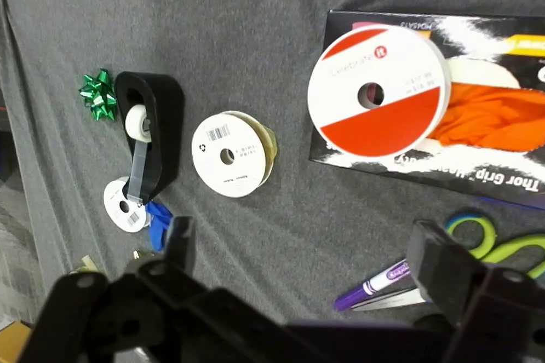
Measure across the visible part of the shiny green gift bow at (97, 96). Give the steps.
Actual span ≈ 5.8 cm
Edges: (94, 76), (101, 119)
Apparent span = √((101 − 94)² + (119 − 76)²) = 44 px
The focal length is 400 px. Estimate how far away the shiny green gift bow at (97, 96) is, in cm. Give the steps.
Distance = focal length × actual span / apparent span = 400 × 5.8 / 44 = 52.7 cm
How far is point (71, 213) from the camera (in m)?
0.719
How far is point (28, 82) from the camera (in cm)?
66.0
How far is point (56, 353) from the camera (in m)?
0.082
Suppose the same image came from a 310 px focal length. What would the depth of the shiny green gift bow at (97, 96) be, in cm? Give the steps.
Distance = focal length × actual span / apparent span = 310 × 5.8 / 44 = 40.9 cm
